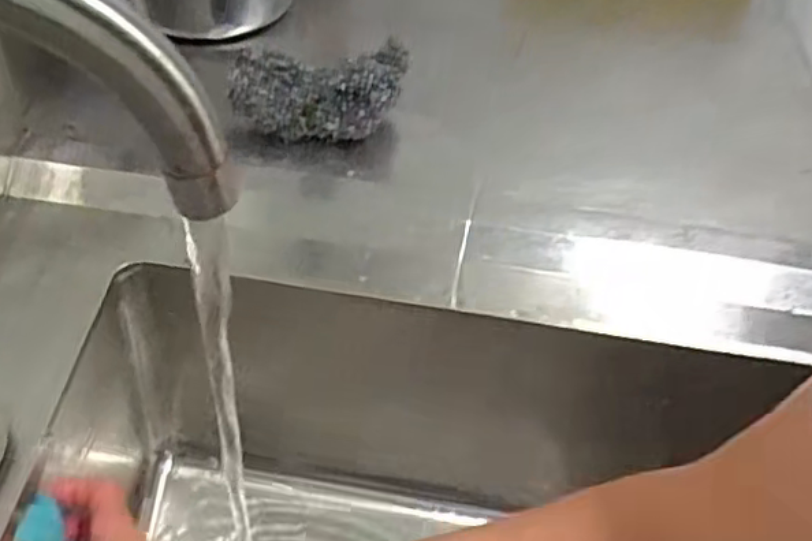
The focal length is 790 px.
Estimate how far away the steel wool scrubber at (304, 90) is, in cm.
64.0
